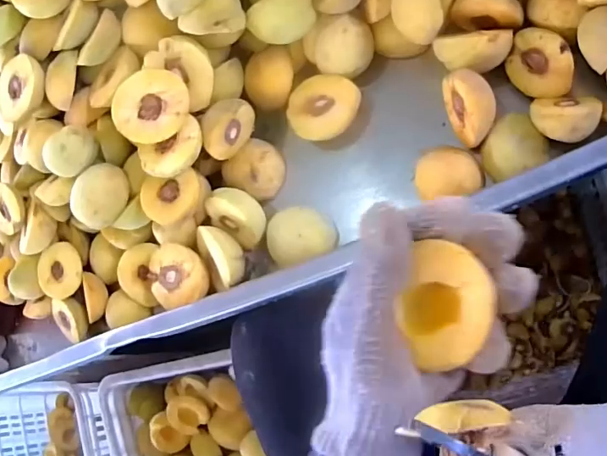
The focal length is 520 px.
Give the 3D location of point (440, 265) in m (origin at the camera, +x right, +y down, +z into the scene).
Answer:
(0.066, 0.019, 0.247)

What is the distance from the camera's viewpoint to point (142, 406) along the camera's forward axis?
2.588 feet

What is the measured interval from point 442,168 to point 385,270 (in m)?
0.227

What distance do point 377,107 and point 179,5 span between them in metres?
0.227

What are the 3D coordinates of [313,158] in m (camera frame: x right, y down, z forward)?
(0.011, -0.074, 0.556)

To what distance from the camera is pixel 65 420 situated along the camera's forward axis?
1.008 meters

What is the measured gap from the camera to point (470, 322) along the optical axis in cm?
24.4

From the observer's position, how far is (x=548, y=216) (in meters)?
0.740

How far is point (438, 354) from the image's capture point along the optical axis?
0.831 ft

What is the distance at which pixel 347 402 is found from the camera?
255mm

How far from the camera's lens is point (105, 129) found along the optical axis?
0.535m

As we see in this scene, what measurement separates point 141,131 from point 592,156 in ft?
1.314

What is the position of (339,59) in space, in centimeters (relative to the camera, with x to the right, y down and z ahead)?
(3.5, -16.5, 49.5)

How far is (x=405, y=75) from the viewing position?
522mm

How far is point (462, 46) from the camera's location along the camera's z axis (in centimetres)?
43.3
